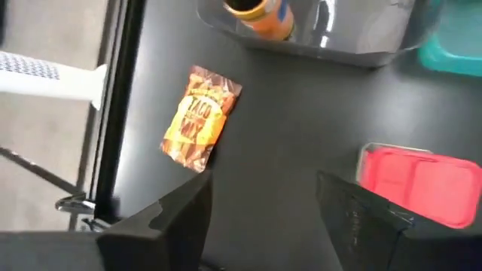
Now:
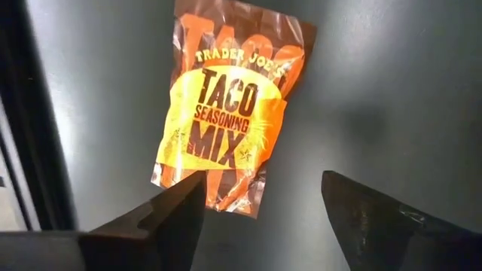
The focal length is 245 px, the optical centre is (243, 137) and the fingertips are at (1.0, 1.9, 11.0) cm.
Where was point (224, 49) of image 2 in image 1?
[202, 89]
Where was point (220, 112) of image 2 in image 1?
[195, 115]
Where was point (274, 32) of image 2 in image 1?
[223, 85]
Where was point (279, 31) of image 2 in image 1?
[225, 85]
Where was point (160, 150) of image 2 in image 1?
[167, 131]
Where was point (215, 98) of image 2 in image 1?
[194, 109]
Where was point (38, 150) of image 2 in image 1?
[114, 124]
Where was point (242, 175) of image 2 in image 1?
[199, 148]
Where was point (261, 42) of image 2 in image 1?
[217, 88]
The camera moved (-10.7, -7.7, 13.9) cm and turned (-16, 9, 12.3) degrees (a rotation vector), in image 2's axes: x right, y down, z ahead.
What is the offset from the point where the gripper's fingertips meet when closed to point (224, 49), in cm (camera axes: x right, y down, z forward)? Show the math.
Same point in image 1: (202, 89)
Lens distortion: small
With the camera's turn undone = (202, 89) rotated by (16, -9, -12.3) degrees = (136, 24)
Shift in x = 136 − 224 = -88 px
Pixels from centre = 136 − 243 = -107 px
Depth = (focal length × move right − pixels from centre × move ahead) / shift = (245 × (-10.7) − (-107) × 13.9) / (-88) = (-2621.5 − (-1487.3)) / (-88) = -1134.2 / (-88) = 12.9 cm
Right of the camera = (x − centre x) × depth / focal length = (224 − 243) × 12.9 / 245 = -1.0 cm
Down from the camera = (y − centre y) × depth / focal length = (49 − 137) × 12.9 / 245 = -4.6 cm
From the fingertips = (right, down, depth) − fingertips = (-1.0, -4.6, 12.9) − (1.0, 1.9, 11.0) = (-2.0, -6.5, 1.9) cm
If I closed now, would that point be between the fingertips? no
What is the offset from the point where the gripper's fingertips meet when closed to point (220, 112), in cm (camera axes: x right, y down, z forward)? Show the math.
Same point in image 1: (195, 115)
Lens distortion: small
With the camera's turn undone = (195, 115) rotated by (16, -9, -12.3) degrees = (137, 57)
Shift in x = 137 − 220 = -83 px
Pixels from centre = 137 − 243 = -106 px
Depth = (focal length × move right − pixels from centre × move ahead) / shift = (245 × (-10.7) − (-106) × 13.9) / (-83) = (-2621.5 − (-1473.4)) / (-83) = -1148.1 / (-83) = 13.8 cm
Right of the camera = (x − centre x) × depth / focal length = (220 − 243) × 13.8 / 245 = -1.3 cm
Down from the camera = (y − centre y) × depth / focal length = (112 − 137) × 13.8 / 245 = -1.4 cm
From the fingertips = (right, down, depth) − fingertips = (-1.3, -1.4, 13.8) − (1.0, 1.9, 11.0) = (-2.3, -3.3, 2.8) cm
If I closed now, would that point be between the fingertips? no
